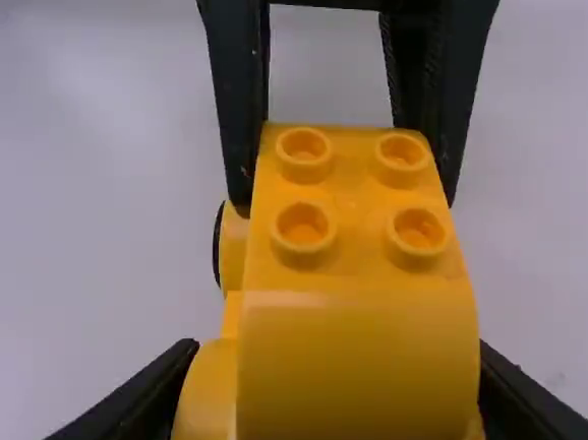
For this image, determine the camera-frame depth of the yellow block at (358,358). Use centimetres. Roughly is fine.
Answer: 6 centimetres
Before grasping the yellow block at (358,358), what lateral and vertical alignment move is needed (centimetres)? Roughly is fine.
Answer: 0 centimetres to the right, 3 centimetres up
